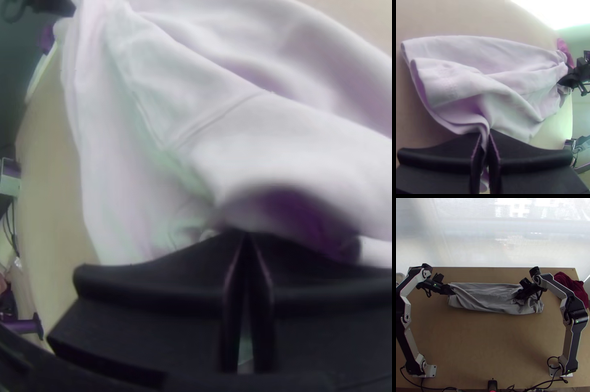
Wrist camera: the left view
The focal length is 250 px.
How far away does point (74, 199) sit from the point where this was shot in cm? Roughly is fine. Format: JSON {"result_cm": 25}
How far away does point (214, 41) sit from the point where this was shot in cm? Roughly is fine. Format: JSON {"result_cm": 12}
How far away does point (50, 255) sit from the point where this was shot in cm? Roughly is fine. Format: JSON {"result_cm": 30}
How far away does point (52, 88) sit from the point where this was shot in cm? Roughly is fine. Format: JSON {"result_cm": 43}
